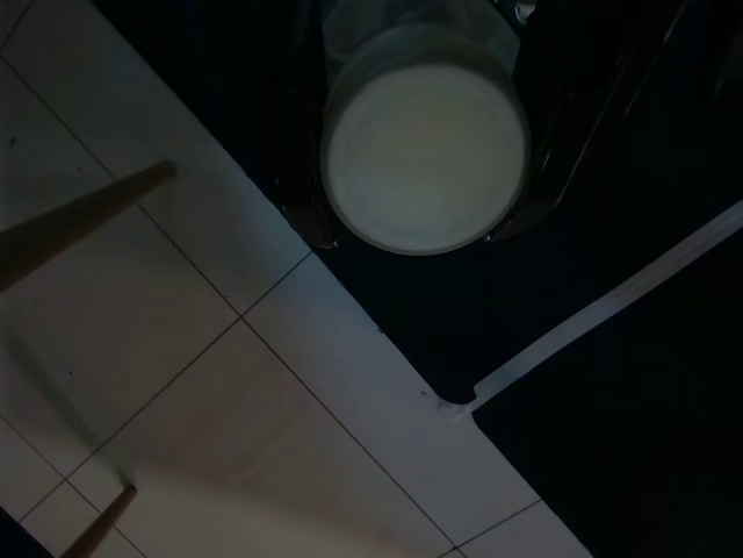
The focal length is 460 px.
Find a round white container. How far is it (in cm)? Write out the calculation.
Location: (424, 156)
Opposite edges: (320, 139), (529, 139)
Size in pixels = 529 − 320 = 209 px
Physical size ≈ 3.3 cm
Depth = focal length × physical size ÷ size in pixels = 460 × 3.3 ÷ 209 = 7.3 cm
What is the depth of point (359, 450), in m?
0.887
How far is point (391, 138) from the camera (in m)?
0.072
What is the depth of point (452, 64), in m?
0.066
